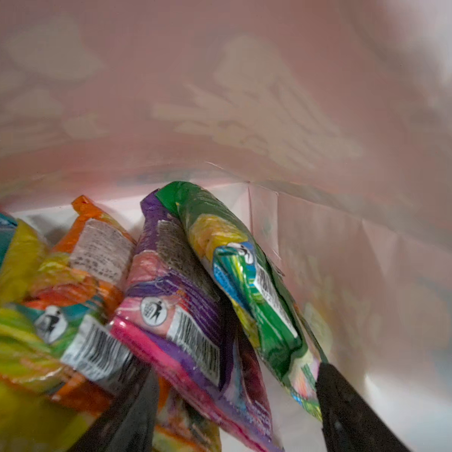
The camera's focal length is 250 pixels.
Input: From the wrist camera's view, which side of the orange packet located at (x=92, y=251) faces away from the gripper: left or right?
Output: Left.
Input: Which is nearer the left edge of the frame, the yellow packet located at (x=13, y=266) or the orange packet located at (x=92, y=251)?
Output: The yellow packet.
